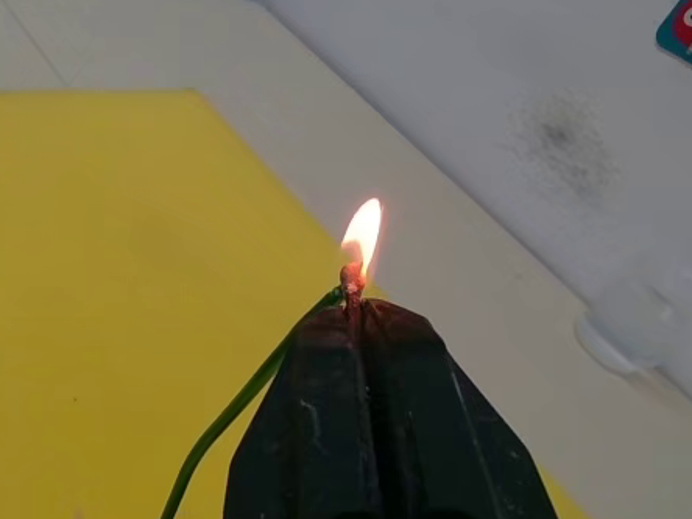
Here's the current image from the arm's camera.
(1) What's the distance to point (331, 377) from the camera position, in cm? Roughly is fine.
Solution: 7
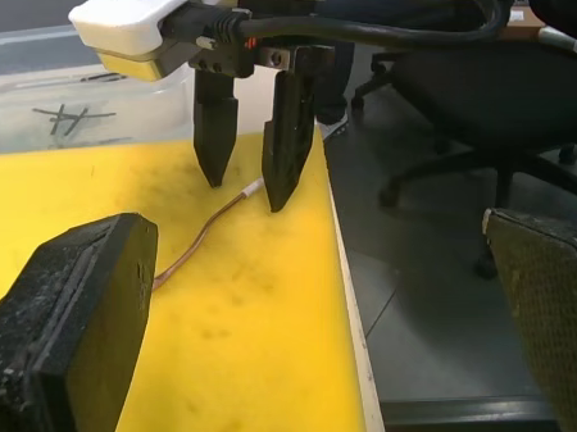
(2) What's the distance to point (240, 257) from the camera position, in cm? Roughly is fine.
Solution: 25
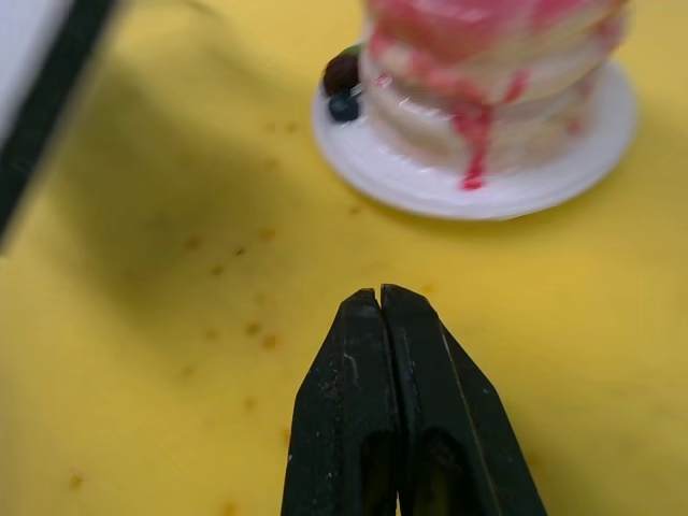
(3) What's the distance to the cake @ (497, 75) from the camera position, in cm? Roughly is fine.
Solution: 11
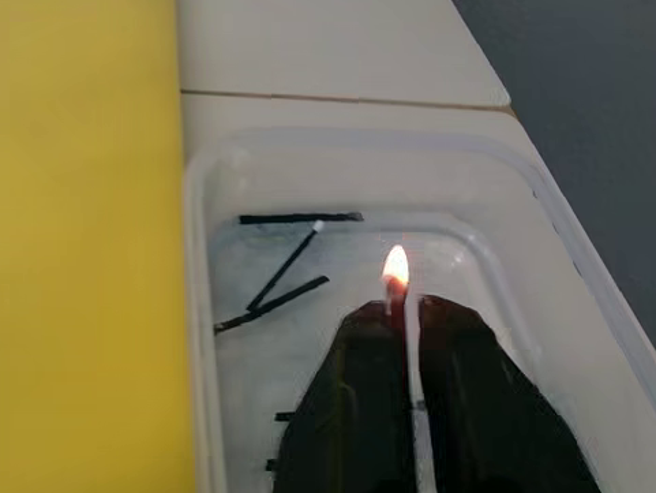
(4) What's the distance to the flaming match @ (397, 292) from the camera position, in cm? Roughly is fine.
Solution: 10
